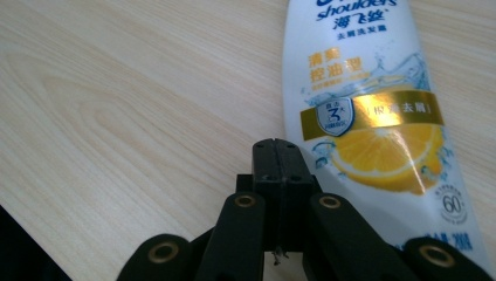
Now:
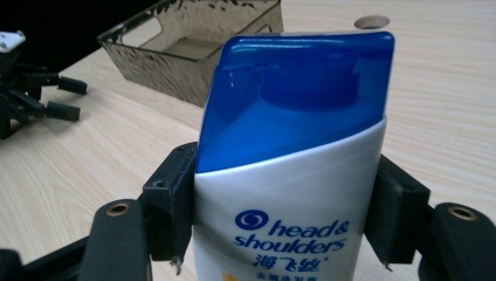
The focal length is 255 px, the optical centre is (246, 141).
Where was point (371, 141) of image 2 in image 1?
out of view
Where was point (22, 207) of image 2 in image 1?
out of view
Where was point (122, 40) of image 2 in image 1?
out of view
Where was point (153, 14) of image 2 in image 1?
out of view
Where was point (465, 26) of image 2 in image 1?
out of view
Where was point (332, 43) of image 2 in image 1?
moved
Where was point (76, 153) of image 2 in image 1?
out of view
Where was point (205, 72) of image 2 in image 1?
out of view
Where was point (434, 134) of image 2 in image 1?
out of view
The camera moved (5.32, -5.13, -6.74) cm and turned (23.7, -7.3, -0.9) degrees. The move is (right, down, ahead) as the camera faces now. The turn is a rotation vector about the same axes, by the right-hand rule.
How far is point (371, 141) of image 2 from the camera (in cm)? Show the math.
Same point in image 1: out of view, so can't triangulate
Depth ~ 6.5 cm
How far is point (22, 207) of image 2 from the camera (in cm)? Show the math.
Same point in image 1: out of view, so can't triangulate
Depth ~ 29.0 cm
